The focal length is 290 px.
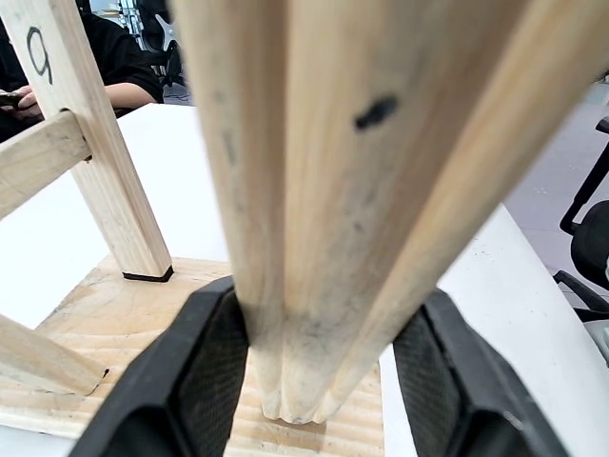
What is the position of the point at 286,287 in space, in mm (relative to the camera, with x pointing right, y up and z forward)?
(-6, -9, 66)

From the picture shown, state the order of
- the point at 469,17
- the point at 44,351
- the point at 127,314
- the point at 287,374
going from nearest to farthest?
the point at 469,17 < the point at 287,374 < the point at 44,351 < the point at 127,314

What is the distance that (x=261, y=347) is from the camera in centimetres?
8.7

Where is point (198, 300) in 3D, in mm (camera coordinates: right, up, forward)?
(-28, -12, 70)

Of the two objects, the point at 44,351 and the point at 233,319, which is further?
the point at 44,351

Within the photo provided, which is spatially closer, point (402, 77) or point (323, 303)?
point (402, 77)

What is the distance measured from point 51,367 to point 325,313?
0.541 ft

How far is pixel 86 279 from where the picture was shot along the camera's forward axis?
0.229 metres

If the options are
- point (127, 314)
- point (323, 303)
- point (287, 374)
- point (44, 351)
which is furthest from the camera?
point (127, 314)

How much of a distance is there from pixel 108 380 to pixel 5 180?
11.9 centimetres

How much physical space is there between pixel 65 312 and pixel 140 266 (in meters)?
0.058

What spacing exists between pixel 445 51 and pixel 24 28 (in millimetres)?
193

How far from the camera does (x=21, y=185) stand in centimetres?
13.3

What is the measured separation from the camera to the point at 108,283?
22.7cm

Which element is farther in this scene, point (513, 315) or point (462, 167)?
point (513, 315)

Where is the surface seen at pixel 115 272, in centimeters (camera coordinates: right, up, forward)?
(-16.0, -1.9, 23.4)

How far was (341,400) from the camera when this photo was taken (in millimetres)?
115

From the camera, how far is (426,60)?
35 millimetres

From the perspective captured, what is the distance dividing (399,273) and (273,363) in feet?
0.187

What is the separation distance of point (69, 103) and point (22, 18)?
0.126ft

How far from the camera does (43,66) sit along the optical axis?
0.456 feet

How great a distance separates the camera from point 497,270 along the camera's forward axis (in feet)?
0.982

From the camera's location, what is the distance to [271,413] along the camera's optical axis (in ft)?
0.469
